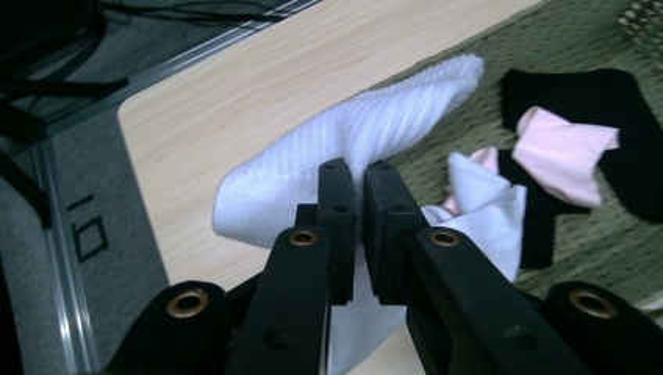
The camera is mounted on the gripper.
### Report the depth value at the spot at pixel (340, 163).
It's 4.8 in away.

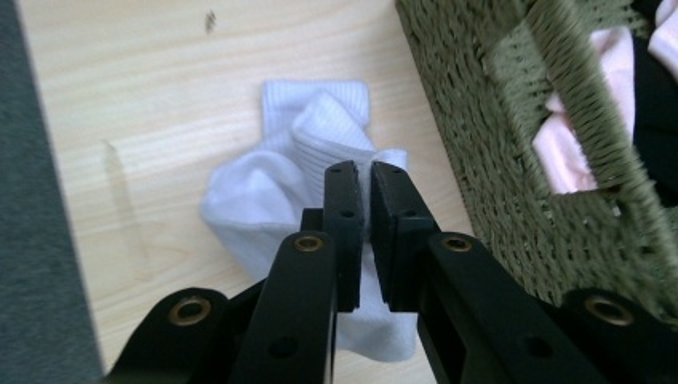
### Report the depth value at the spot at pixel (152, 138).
It's 8.6 in away.

